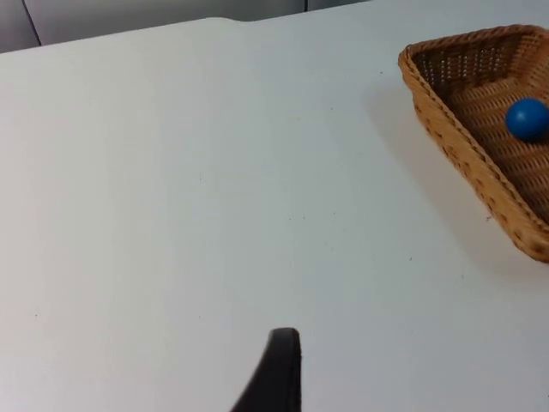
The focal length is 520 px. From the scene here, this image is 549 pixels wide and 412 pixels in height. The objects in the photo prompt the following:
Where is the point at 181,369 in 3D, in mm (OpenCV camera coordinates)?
(-78, 124, 427)

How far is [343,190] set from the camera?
0.552 metres

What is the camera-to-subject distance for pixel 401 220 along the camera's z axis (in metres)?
0.525

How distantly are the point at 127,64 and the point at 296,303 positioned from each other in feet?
1.394

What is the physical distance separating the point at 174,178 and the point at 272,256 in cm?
14.9

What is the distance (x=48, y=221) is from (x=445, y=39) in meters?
0.479

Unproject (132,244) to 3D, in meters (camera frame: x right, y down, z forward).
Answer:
(-0.140, 0.028, 0.510)

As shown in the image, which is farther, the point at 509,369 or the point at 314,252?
the point at 314,252

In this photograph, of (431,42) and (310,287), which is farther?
(431,42)

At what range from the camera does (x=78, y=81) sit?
68.0cm

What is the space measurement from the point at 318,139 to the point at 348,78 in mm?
124

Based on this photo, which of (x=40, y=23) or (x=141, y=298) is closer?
(x=141, y=298)

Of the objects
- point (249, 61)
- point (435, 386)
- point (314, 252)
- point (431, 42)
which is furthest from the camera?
point (249, 61)

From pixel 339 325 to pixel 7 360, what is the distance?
0.902ft

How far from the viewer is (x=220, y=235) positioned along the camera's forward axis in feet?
1.688

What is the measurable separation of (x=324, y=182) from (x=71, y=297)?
27.2 cm

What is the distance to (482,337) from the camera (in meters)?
0.442

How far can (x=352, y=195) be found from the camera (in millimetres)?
547

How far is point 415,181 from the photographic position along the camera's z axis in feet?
1.833

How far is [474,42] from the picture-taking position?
2.025 ft

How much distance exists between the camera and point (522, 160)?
0.566 metres

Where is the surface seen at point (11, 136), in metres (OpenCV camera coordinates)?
(-0.307, -0.092, 0.613)

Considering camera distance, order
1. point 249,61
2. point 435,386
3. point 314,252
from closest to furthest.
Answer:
point 435,386 → point 314,252 → point 249,61
